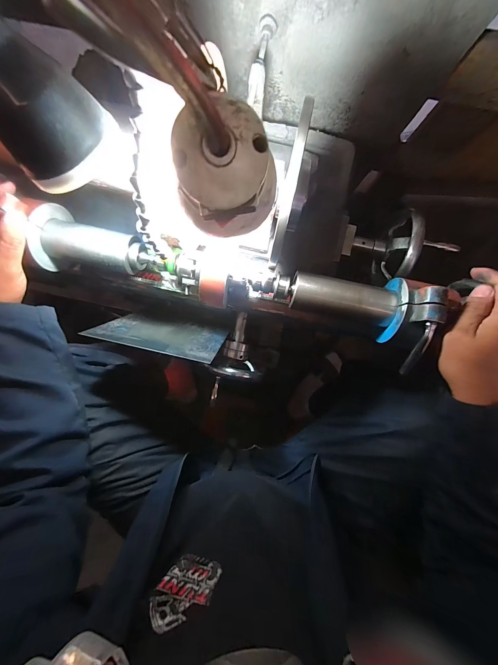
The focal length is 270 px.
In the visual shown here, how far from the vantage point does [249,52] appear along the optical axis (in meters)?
0.416

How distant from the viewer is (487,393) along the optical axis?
0.254 metres

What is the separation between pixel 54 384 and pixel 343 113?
2.162 feet

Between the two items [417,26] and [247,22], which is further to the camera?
[247,22]

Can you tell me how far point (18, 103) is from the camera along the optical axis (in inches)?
6.72

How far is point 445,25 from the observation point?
33.6cm

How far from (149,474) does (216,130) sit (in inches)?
18.91

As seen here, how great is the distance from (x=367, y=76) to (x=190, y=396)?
78.7cm

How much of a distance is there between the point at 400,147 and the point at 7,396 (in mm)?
800

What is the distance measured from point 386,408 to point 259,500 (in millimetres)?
261

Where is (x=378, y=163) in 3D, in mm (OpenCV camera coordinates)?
(295, -382, 601)

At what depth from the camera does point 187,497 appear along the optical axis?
35.8 cm

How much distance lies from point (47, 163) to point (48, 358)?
0.244m

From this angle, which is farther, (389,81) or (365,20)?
(389,81)

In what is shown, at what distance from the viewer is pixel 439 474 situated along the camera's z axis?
1.040 ft

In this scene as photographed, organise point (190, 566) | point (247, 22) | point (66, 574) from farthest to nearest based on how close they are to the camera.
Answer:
point (247, 22) → point (66, 574) → point (190, 566)

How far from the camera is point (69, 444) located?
34.5 centimetres

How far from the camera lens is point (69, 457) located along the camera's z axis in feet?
1.113

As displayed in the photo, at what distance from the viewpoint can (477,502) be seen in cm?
27.7

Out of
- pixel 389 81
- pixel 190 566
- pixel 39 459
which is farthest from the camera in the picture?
pixel 389 81

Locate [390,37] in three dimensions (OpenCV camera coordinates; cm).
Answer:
(19.5, -40.4, 36.4)

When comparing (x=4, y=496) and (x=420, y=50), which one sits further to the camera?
(x=420, y=50)

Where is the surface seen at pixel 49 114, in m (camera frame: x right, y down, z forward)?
(-0.133, -0.146, 0.178)
